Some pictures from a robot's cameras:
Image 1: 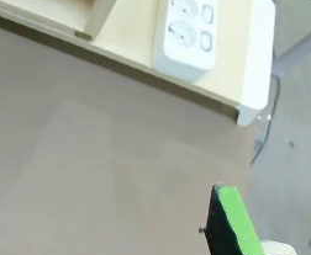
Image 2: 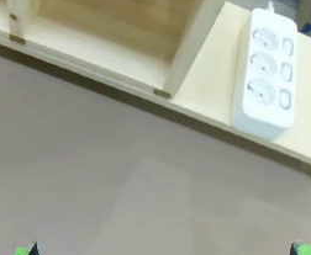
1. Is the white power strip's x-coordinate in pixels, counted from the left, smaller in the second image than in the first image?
No.
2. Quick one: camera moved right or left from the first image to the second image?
Left.
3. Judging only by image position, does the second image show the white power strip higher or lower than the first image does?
Lower.
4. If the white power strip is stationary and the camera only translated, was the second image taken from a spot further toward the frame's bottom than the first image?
No.
